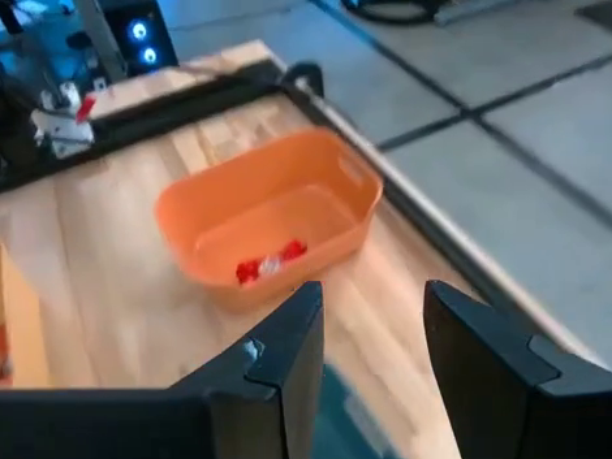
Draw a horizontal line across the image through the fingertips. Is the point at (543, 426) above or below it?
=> below
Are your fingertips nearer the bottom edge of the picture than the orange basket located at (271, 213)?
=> yes
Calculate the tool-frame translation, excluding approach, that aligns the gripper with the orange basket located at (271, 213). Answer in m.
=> left by 0.097 meters, down by 0.100 meters
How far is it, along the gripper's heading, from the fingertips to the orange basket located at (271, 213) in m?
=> 0.375 meters
